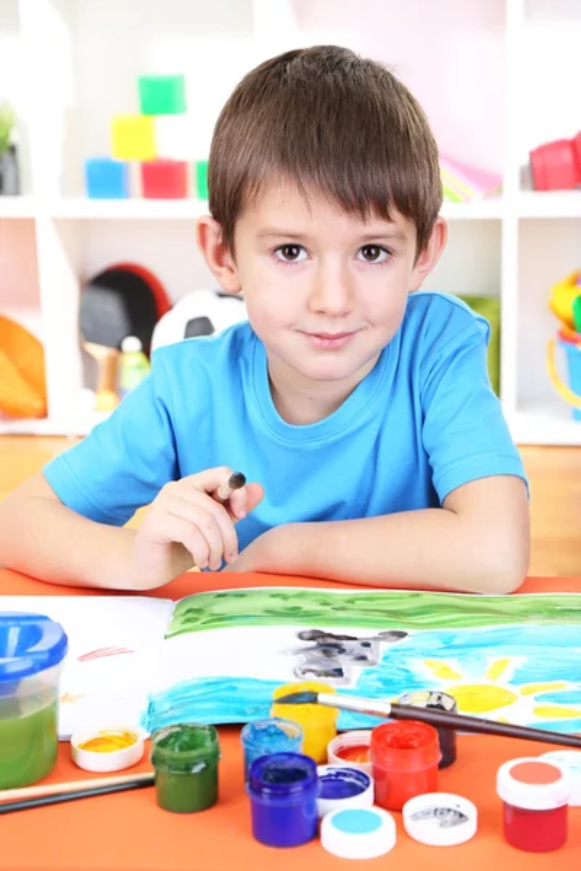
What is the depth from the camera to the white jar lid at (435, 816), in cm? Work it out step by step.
Edges: (402, 819), (477, 819)
True size parallel to the image plane ~ 3.4 cm
Size in the image = 477 - 402 = 75 px
Focal length ~ 1870 px
Distance = focal length * true size / size in the image = 1870 * 3.4 / 75 = 84.8 cm
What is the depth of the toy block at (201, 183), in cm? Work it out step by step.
Edges: (200, 160), (201, 200)
True size parallel to the image plane ~ 7.1 cm
Size in the image = sqrt((201 - 200)**2 + (200 - 160)**2) = 40 px
Distance = focal length * true size / size in the image = 1870 * 7.1 / 40 = 331.9 cm
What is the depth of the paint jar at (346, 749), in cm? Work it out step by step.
Edges: (369, 730), (369, 774)
True size parallel to the image plane ~ 2.2 cm
Size in the image = 774 - 730 = 44 px
Distance = focal length * true size / size in the image = 1870 * 2.2 / 44 = 93.5 cm
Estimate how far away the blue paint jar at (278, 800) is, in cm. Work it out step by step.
Edges: (282, 752), (282, 847)
True size parallel to the image plane ~ 4.2 cm
Size in the image = 847 - 752 = 95 px
Distance = focal length * true size / size in the image = 1870 * 4.2 / 95 = 82.7 cm
